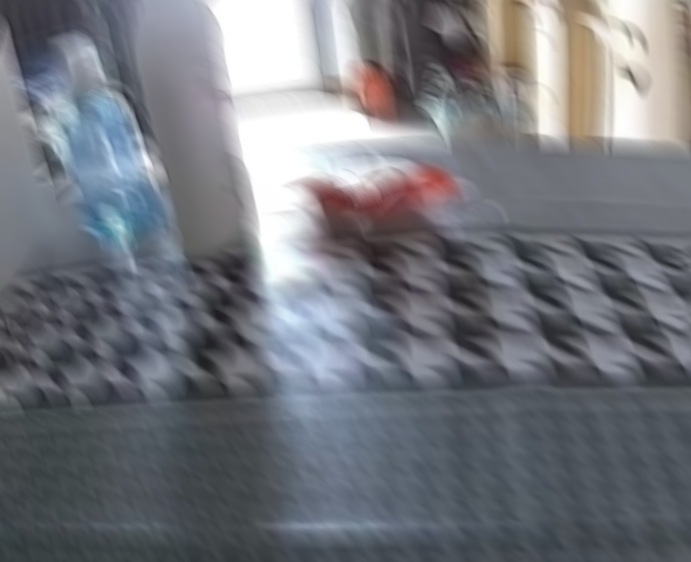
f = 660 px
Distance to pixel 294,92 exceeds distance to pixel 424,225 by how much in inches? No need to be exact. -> Approx. 138 in
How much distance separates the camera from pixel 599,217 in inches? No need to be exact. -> Approx. 14 in
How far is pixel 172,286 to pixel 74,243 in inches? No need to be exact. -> Approx. 5 in
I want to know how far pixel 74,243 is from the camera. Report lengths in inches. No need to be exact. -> Approx. 16 in
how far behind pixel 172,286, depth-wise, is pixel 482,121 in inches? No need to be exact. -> Approx. 83 in
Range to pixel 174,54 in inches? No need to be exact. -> Approx. 12 in
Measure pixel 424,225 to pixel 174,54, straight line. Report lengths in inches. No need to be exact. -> Approx. 6 in
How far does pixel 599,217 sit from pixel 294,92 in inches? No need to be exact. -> Approx. 145 in
